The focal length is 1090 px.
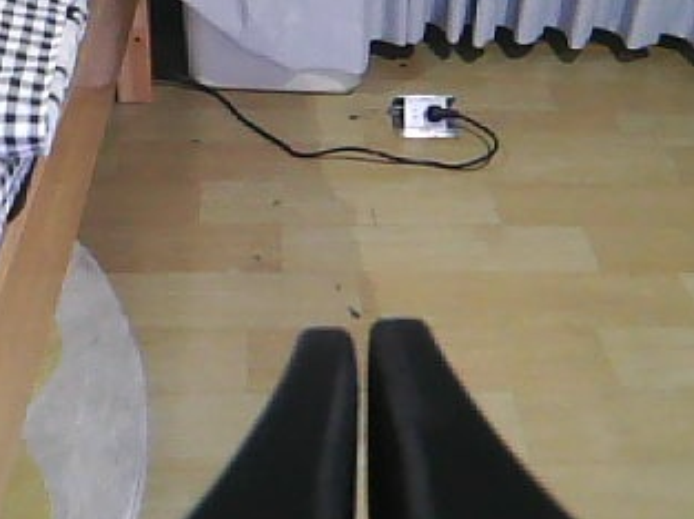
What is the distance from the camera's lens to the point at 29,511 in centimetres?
127.6

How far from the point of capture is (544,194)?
1.872 meters

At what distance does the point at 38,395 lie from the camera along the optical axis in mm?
1412

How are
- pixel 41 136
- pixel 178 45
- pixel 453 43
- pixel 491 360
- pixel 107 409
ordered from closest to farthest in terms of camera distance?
pixel 41 136 < pixel 107 409 < pixel 491 360 < pixel 178 45 < pixel 453 43

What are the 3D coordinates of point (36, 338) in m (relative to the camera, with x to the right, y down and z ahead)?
(-0.310, 0.077, 1.123)

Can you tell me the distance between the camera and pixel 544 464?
139.0 centimetres

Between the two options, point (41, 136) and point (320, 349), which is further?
point (41, 136)

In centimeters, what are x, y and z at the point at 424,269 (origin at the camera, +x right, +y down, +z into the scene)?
(11.8, 1.5, 168.6)

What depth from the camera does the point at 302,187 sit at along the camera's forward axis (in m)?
1.851

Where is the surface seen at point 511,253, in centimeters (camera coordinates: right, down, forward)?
(25.7, -0.8, 173.0)

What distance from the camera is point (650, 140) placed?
2040 millimetres

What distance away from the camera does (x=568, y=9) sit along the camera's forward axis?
7.344ft

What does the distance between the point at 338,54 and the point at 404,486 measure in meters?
1.986

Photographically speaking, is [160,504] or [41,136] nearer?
[41,136]

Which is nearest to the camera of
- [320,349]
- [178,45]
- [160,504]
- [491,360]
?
[320,349]

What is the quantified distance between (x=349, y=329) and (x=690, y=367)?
1.554ft

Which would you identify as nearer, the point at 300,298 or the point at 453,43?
the point at 300,298

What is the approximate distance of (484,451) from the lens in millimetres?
94

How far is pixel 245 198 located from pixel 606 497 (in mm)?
764

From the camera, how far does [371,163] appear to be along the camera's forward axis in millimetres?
1923

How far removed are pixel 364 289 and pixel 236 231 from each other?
0.784 ft

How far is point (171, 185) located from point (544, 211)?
62.2 cm

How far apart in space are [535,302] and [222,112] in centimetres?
73.0
